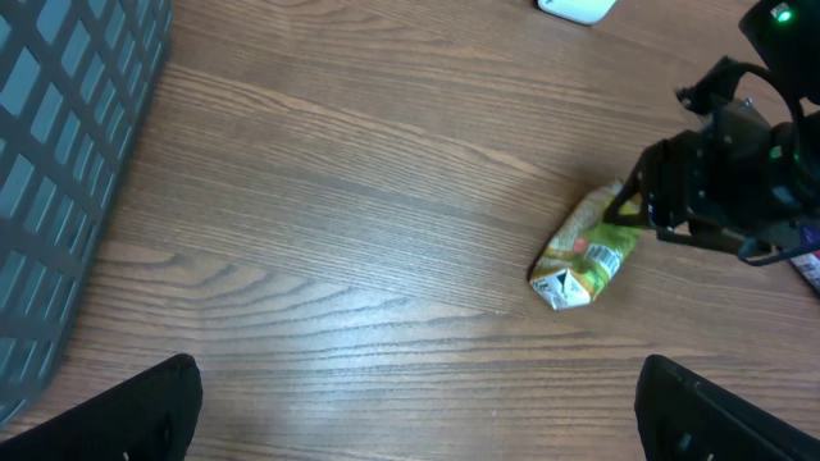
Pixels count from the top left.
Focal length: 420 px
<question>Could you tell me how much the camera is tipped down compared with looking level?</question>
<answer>67 deg.</answer>
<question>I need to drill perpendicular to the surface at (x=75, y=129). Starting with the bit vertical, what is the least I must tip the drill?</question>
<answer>84 deg.</answer>
